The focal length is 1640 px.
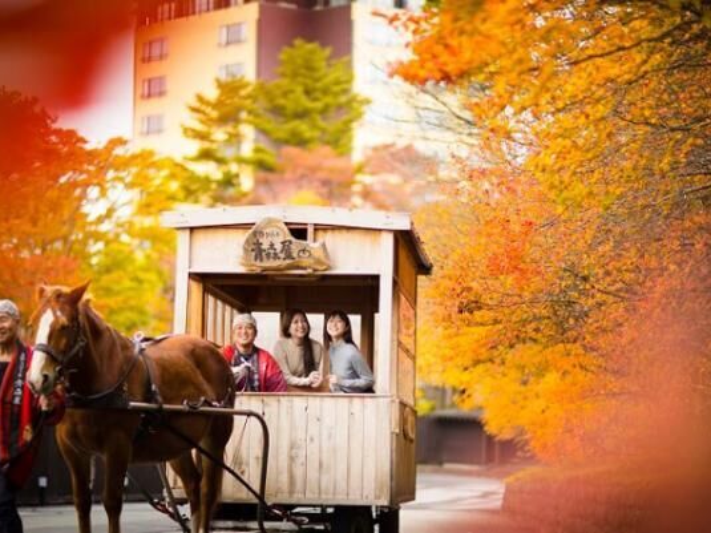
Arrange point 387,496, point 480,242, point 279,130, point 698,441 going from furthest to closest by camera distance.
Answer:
point 279,130
point 698,441
point 480,242
point 387,496

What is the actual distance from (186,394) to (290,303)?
525 centimetres

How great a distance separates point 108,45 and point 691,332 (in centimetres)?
1401

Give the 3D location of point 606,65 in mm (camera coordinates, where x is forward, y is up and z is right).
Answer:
(12090, 1476, 1847)

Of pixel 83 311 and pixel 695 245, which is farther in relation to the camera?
pixel 695 245

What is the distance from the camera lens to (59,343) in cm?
1127

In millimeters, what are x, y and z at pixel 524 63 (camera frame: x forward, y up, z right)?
(10898, 1348, 1119)

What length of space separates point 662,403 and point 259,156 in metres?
48.4

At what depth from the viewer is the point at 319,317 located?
62.0ft

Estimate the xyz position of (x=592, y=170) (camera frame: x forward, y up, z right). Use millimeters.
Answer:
(15373, 895, 2212)

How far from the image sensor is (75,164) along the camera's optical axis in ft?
121

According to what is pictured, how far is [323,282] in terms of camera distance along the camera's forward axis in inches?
658

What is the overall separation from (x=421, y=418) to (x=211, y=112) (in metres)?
18.1

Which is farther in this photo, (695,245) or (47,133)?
(47,133)

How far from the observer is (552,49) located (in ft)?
37.4

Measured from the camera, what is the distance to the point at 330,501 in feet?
47.3

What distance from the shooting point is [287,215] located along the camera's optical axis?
14.9 metres

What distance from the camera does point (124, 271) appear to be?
40.9m

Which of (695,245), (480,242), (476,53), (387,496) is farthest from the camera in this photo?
(480,242)

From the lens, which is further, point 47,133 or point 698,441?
point 47,133

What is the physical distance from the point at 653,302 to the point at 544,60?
9222mm

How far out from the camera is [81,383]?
11.9 metres

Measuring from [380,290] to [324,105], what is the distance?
6480cm
